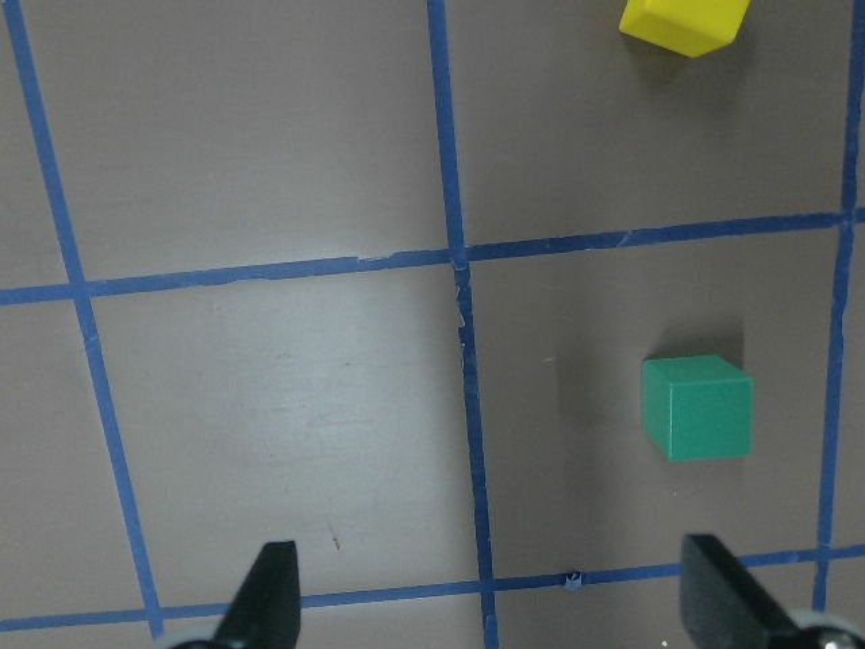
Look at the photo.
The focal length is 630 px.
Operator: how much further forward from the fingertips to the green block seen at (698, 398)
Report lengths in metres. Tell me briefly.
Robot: 0.203m ahead.
